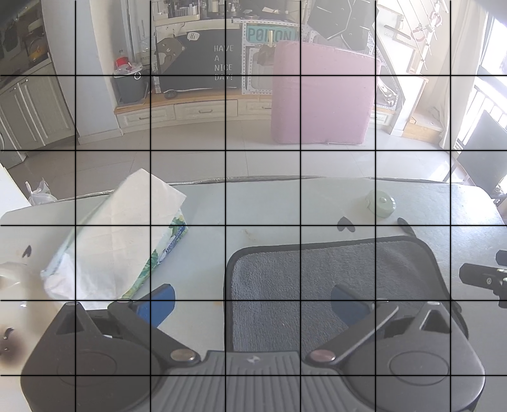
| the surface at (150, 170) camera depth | 141 cm. |
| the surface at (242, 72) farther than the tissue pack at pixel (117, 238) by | 118 cm. |
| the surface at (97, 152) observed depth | 153 cm. |
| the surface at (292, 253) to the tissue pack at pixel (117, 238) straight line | 19 cm. |
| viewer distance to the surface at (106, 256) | 20 cm. |
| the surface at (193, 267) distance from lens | 27 cm. |
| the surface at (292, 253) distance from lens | 27 cm. |
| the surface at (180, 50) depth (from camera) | 124 cm. |
